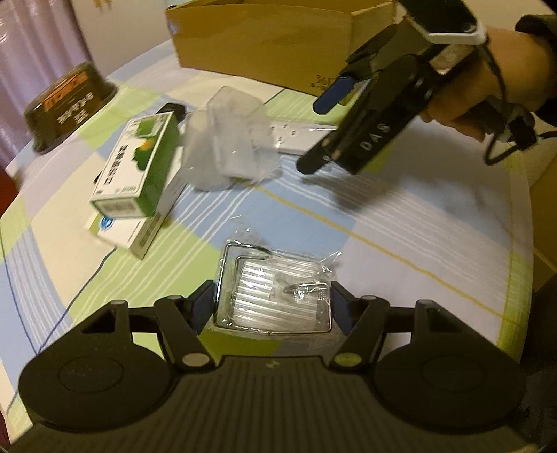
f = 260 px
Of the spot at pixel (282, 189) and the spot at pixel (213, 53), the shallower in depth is the spot at pixel (282, 189).
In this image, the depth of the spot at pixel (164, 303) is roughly 9.4 cm.
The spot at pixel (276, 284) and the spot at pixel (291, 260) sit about 2.1 cm from each other.
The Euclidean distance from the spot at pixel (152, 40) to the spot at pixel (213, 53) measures 53.9 cm.
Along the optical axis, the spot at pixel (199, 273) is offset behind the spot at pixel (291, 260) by 3.8 cm.
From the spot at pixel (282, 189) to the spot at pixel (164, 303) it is 16.7 cm.
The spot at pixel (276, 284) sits 14.8 cm from the camera.
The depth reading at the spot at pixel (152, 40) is 64.4 cm.
